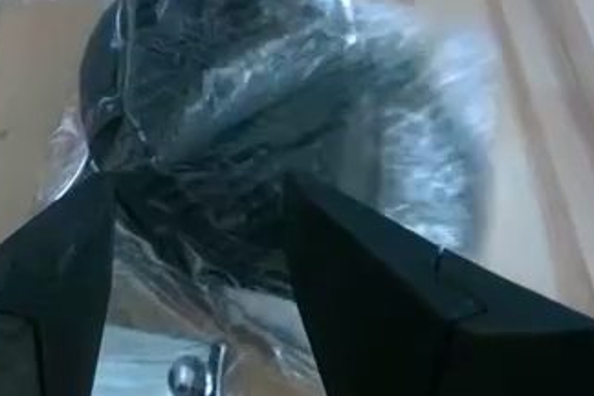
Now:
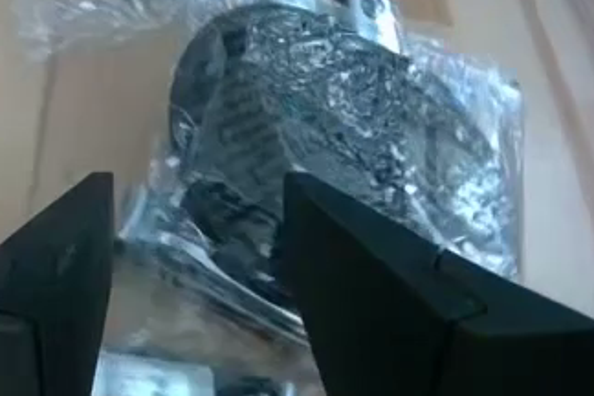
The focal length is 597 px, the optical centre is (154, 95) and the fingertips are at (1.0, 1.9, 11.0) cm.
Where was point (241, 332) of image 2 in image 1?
[175, 302]
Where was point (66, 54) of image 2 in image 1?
[8, 4]
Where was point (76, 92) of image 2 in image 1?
[15, 45]
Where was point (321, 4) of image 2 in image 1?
out of view
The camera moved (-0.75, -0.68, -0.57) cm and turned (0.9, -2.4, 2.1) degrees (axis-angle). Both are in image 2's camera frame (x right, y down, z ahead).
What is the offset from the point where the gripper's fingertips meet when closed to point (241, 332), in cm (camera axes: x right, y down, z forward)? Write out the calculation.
Match in image 1: (175, 302)
Lens distortion: small
With the camera's turn undone = (175, 302) rotated by (-0.9, 2.4, -2.1) degrees = (208, 312)
Parallax in x = 208 - 241 = -33 px
Pixels from centre = 208 - 154 = 54 px
Depth = (focal length × move right - pixels from centre × move ahead) / parallax = (597 × (-0.75) - 54 × (-0.57)) / (-33) = (-447.75 - (-30.78)) / (-33) = -416.97 / (-33) = 12.6 cm
Right of the camera = (x - centre x) × depth / focal length = (241 - 154) × 12.6 / 597 = 1.8 cm
Down from the camera = (y - centre y) × depth / focal length = (332 - 95) × 12.6 / 597 = 5.0 cm
Offset = (right, down, depth) - fingertips = (1.8, 5.0, 12.6) - (1.0, 1.9, 11.0) = (0.8, 3.1, 1.6) cm
If I closed now, would that point be between the fingertips? no
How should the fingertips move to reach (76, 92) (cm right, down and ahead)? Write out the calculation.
Match in image 1: (15, 45)
Lens distortion: small
With the camera's turn undone = (15, 45) rotated by (-0.9, 2.4, -2.1) degrees = (40, 59)
Parallax in x = 40 - 76 = -36 px
Pixels from centre = 40 - 154 = -114 px
Depth = (focal length × move right - pixels from centre × move ahead) / parallax = (597 × (-0.75) - (-114) × (-0.57)) / (-36) = (-447.75 - 64.98) / (-36) = -512.73 / (-36) = 14.2 cm
Right of the camera = (x - centre x) × depth / focal length = (76 - 154) × 14.2 / 597 = -1.9 cm
Down from the camera = (y - centre y) × depth / focal length = (92 - 95) × 14.2 / 597 = -0.1 cm
Offset = (right, down, depth) - fingertips = (-1.9, -0.1, 14.2) - (1.0, 1.9, 11.0) = (-2.9, -2.0, 3.2) cm
If I closed now, would that point be between the fingertips? no
